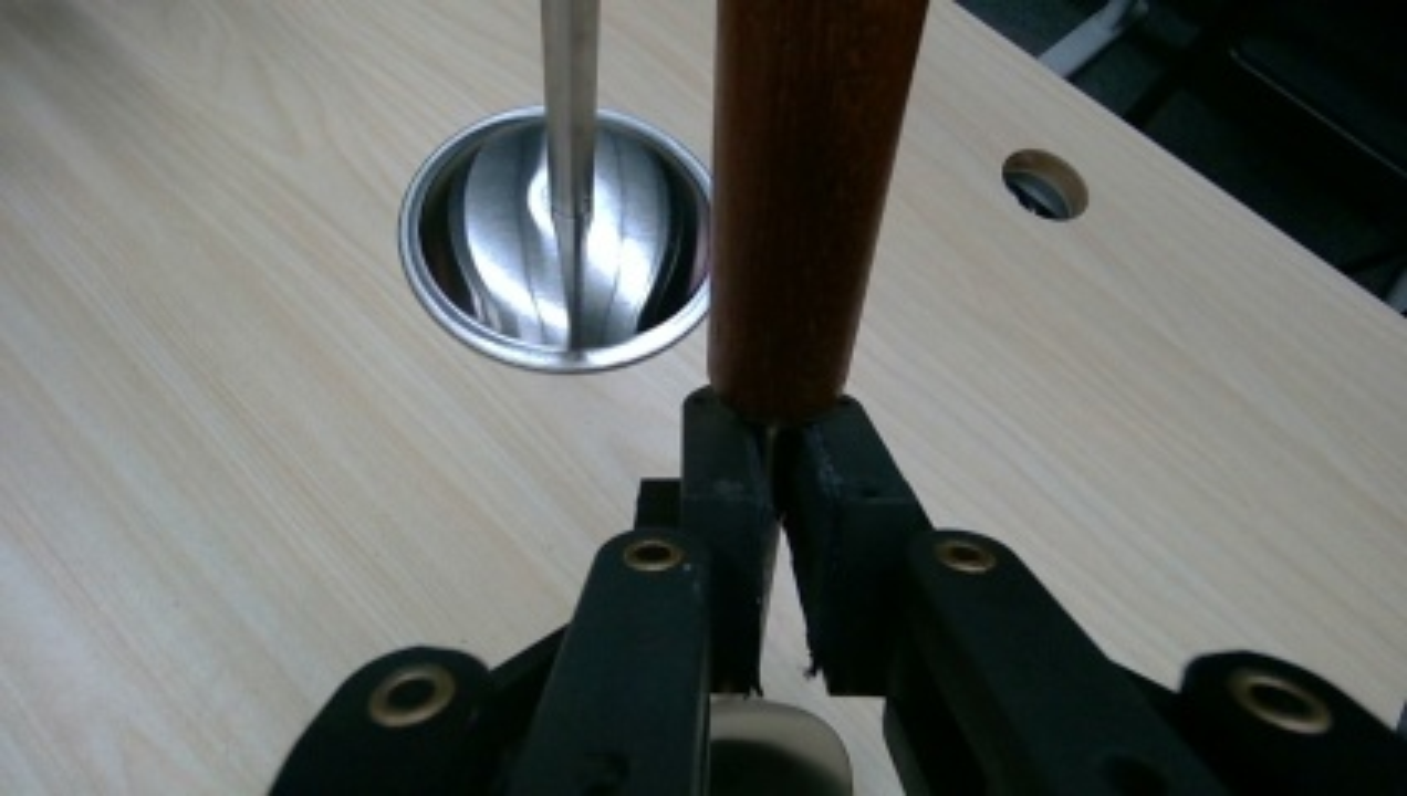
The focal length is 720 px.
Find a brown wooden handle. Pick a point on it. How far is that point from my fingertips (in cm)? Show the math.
Where the fingertips would meet: at (759, 439), depth ≈ 11.2 cm
Brown wooden handle: at (817, 58), depth ≈ 6.4 cm
Ahead = object depth − fingertip depth = 6.4 − 11.2 = -4.8 cm
Right of the fingertips ≈ 0.2 cm
Down from the fingertips ≈ -3.7 cm
Distance = √(ahead² + right² + down²) = √((-4.8)² + 0.2² + (-3.7)²) = 6.1 cm
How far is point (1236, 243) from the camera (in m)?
0.392
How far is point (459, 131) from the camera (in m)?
0.340
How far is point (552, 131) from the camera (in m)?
0.274
